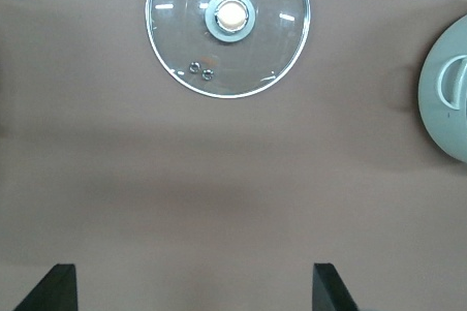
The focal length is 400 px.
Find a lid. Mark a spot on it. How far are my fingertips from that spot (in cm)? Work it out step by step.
Where the fingertips would meet: pixel (196, 272), depth: about 16.4 cm
Lid: pixel (228, 10), depth: about 55.6 cm
Ahead = object depth - fingertip depth = 55.6 - 16.4 = 39.2 cm
Right of the fingertips: about 2.1 cm
Down from the fingertips: about -21.6 cm
Total distance = sqrt(ahead^2 + right^2 + down^2) = sqrt(39.2^2 + 2.1^2 + (-21.6)^2) = 44.8 cm
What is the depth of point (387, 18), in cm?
60.8
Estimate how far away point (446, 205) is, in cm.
67.6
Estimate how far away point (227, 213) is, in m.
0.648
